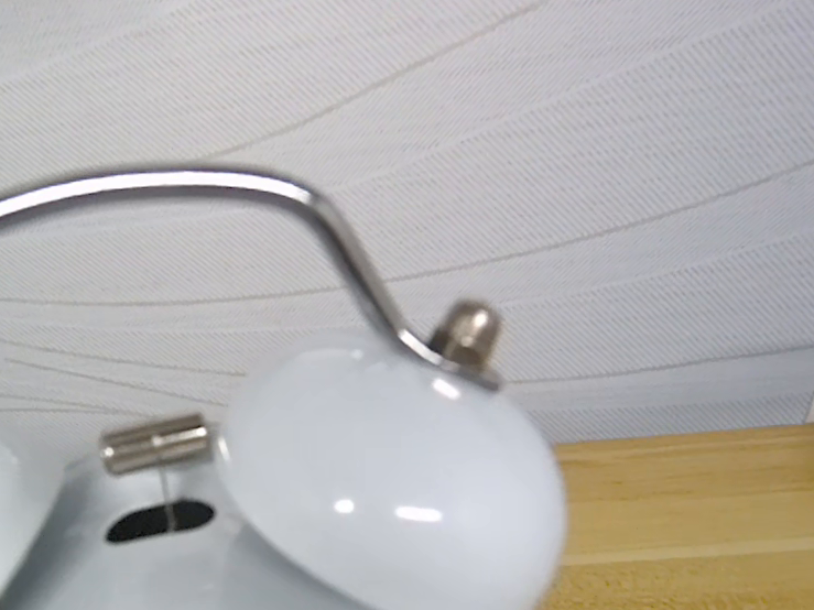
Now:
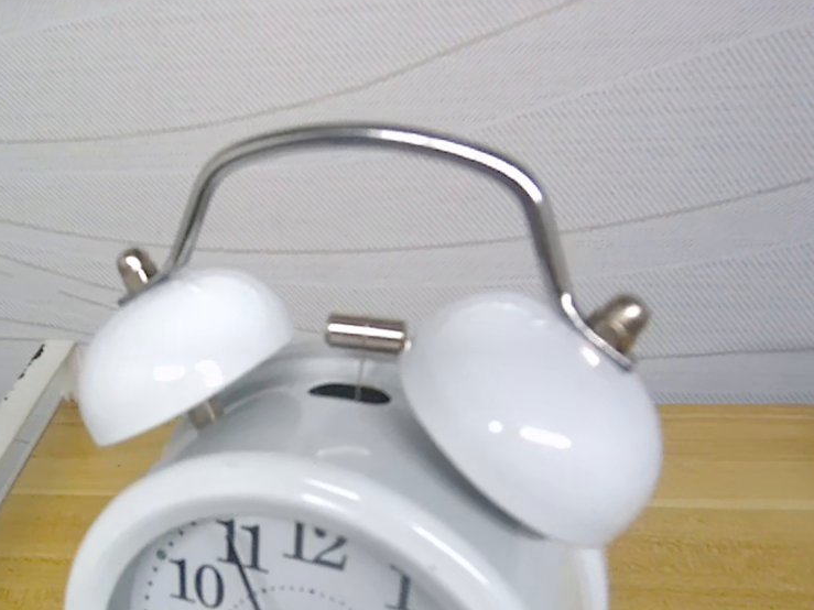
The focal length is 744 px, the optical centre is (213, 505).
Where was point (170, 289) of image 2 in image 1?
moved
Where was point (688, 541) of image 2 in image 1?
[682, 599]
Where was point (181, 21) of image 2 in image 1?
[104, 75]
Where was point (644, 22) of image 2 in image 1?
[581, 34]
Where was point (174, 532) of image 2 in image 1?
moved
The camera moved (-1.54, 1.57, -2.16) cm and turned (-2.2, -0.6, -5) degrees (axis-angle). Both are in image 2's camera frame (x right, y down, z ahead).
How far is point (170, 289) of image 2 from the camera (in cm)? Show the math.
Same point in image 1: it moved, so can't triangulate
Estimated depth: about 10.6 cm
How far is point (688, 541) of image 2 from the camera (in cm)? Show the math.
Same point in image 1: (682, 599)
Lens distortion: small
Corrected for the turn = (682, 599) rotated by (2.2, 0.6, 5) degrees = (682, 612)
Parallax in y = 612 - 541 = 71 px
Pixels from centre = 612 - 505 = 107 px
Depth = (focal length * move down - pixels from centre * move ahead) / parallax = (744 * 1.57 - 107 * (-2.16)) / 71 = (1168.08 - (-231.12)) / 71 = 1399.2 / 71 = 19.7 cm
